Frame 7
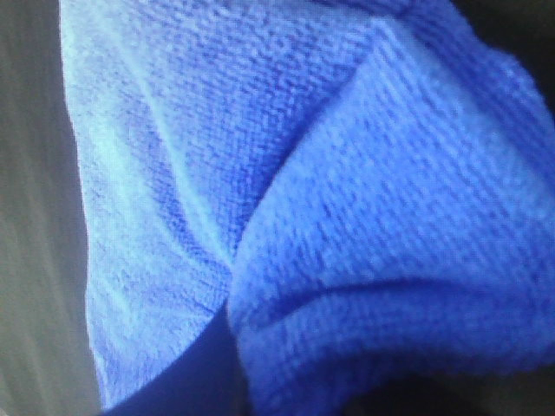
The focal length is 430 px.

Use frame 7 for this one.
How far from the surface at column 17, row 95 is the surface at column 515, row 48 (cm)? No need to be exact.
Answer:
21cm
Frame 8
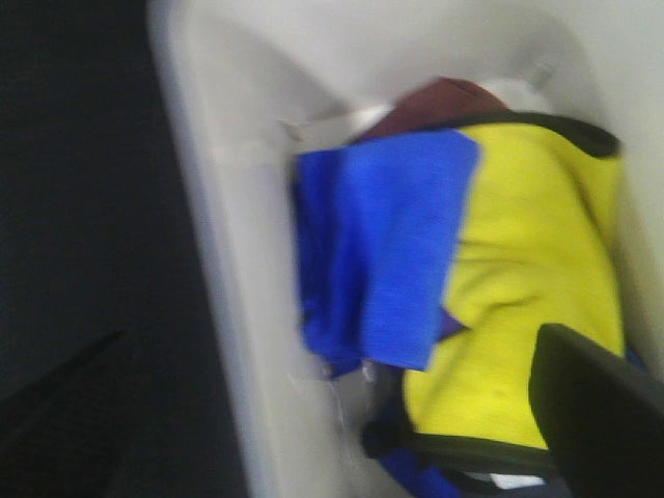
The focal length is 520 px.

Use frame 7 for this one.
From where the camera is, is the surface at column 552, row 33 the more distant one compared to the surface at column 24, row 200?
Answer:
no
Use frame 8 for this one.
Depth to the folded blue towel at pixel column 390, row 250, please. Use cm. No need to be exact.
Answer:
33cm
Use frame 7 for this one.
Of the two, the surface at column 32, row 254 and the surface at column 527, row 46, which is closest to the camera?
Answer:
the surface at column 527, row 46
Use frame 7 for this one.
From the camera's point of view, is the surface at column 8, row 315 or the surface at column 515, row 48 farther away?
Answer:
the surface at column 8, row 315
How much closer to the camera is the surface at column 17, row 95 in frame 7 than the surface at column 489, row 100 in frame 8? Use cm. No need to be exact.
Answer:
23cm
